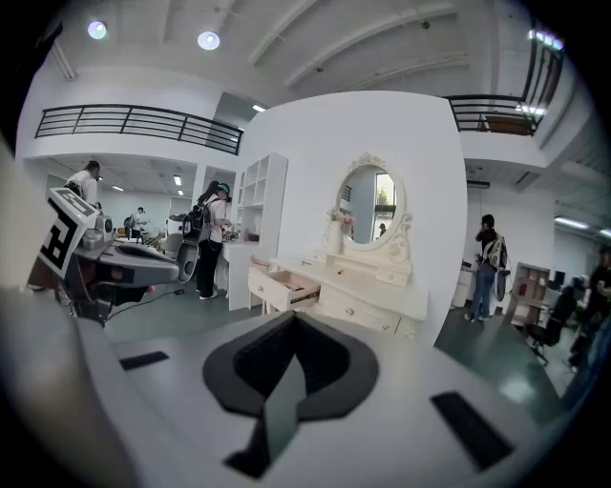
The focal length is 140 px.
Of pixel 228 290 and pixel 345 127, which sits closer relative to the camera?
pixel 345 127

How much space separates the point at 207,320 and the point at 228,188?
1.541m

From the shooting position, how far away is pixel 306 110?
1.404m

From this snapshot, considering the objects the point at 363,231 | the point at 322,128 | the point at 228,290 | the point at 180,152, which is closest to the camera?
the point at 363,231

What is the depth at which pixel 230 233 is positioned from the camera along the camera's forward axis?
6.013 ft

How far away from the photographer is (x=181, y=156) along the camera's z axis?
2.425m

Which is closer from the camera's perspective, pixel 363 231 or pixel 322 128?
pixel 363 231

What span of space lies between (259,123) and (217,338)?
3636mm

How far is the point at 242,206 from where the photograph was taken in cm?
206.5

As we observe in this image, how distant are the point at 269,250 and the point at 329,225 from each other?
0.855 meters

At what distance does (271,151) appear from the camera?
6.571 ft

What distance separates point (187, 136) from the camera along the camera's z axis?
2.444 meters

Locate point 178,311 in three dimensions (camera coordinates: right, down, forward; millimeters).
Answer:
(-1320, 738, 1225)

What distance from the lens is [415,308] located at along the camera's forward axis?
1.462 feet

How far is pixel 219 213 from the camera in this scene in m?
1.472

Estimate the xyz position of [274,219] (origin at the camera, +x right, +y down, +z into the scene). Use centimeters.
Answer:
(-29.0, -29.4, 170.6)

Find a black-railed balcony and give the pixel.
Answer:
(135, 123)

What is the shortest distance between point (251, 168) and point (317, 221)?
4.582 feet

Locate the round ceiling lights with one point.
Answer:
(208, 41)
